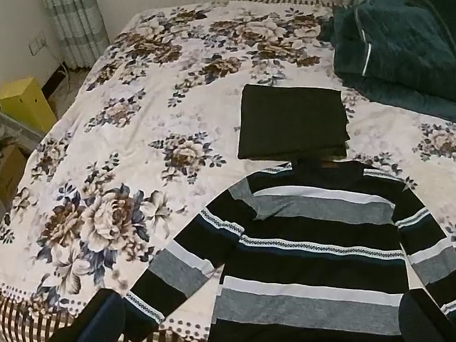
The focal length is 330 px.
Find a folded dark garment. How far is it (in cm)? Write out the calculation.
Position in the image: (292, 123)
Opposite edges: (240, 121), (346, 127)
Size in pixels = sqrt((346 - 240)^2 + (127 - 121)^2) = 106 px
True size ≈ 30.0 cm
Distance = focal length * true size / size in pixels = 330 * 30.0 / 106 = 93.4 cm
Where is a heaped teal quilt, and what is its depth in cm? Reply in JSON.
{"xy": [437, 47], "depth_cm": 97.8}
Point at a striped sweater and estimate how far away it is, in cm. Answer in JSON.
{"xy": [306, 259], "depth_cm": 73.2}
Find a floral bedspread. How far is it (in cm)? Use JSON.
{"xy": [148, 107], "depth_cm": 101.0}
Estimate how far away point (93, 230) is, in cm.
77.1
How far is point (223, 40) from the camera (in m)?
1.222
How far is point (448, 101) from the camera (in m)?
1.018
